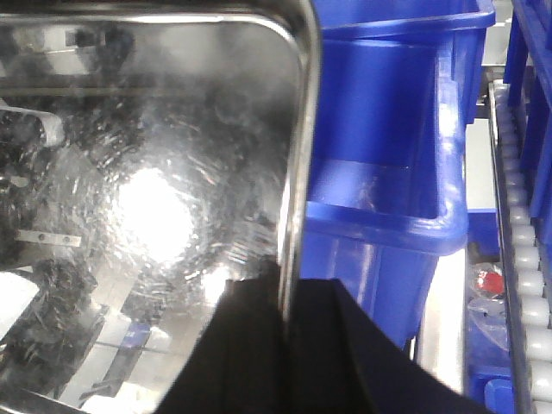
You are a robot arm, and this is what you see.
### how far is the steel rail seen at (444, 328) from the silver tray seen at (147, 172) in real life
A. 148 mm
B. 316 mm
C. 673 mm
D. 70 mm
B.

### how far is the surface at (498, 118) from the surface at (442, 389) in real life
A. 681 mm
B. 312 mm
A.

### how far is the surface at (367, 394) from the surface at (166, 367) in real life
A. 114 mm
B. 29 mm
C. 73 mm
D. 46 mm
A.

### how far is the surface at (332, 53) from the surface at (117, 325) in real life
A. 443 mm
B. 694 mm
A.

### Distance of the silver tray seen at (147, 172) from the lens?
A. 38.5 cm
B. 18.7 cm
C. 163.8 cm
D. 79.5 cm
B.

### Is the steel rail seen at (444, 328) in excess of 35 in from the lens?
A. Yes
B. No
B.

